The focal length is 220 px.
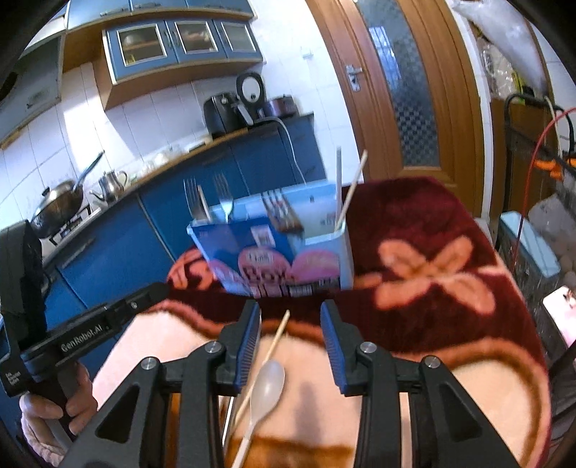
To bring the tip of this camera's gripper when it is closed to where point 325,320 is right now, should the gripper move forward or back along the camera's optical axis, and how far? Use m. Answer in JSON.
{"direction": "back", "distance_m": 0.024}

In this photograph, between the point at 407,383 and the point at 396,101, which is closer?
the point at 407,383

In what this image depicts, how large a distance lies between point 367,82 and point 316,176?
75.0 cm

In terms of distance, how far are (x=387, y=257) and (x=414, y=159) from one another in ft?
4.054

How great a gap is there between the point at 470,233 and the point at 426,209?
9.5 centimetres

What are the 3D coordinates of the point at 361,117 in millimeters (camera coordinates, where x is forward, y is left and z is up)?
(1155, -457, 834)

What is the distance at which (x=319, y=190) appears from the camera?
24.7 centimetres

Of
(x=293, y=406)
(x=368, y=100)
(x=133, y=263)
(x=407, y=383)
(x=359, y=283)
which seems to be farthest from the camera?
(x=368, y=100)

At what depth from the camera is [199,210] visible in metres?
0.281

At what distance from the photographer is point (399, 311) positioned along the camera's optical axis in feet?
0.643

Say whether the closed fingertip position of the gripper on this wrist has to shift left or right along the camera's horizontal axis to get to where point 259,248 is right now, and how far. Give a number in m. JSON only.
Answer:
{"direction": "left", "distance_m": 0.032}

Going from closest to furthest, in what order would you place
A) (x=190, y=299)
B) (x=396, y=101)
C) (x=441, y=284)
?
(x=441, y=284), (x=190, y=299), (x=396, y=101)

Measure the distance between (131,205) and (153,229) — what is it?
122mm

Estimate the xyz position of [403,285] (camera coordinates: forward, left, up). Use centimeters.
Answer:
(21.9, -12.7, -3.9)

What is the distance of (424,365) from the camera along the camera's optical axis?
0.207ft

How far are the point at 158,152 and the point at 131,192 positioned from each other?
0.652 metres

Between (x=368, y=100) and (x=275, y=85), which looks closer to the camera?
(x=368, y=100)

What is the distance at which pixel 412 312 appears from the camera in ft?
0.618

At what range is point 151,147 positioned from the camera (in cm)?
100.0

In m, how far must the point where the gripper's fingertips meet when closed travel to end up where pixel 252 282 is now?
0.144

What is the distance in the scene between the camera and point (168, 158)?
0.921 metres

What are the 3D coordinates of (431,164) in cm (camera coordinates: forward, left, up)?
(109.9, -89.2, 53.5)

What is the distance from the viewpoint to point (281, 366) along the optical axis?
0.189 meters

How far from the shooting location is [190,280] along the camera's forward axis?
0.395 m

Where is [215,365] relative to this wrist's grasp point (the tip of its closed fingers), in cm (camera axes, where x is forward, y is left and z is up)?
(-5.9, 2.8, -0.6)

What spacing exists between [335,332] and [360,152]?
147.6cm

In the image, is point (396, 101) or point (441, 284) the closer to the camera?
point (441, 284)
